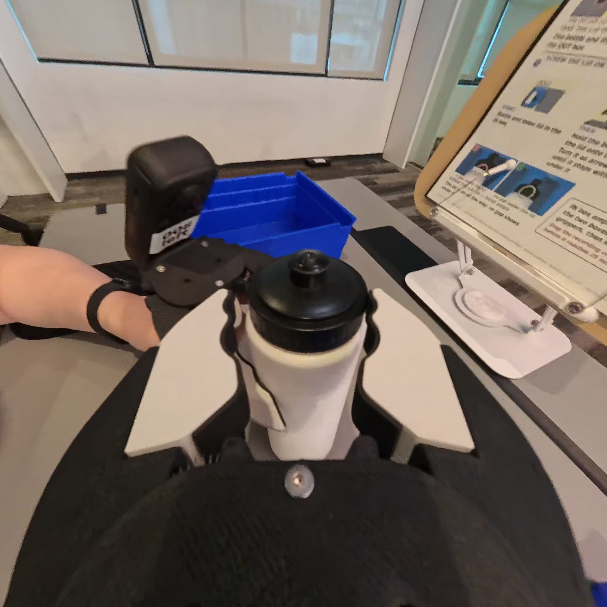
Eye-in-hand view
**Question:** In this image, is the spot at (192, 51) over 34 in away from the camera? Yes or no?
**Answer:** yes

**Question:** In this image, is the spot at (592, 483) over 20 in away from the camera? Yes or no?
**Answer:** no

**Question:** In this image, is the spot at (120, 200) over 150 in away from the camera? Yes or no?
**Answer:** no

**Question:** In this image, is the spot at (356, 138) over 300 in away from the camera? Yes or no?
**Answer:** no

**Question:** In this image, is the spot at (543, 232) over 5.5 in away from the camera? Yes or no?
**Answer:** yes

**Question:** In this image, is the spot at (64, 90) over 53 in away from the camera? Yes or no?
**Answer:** yes

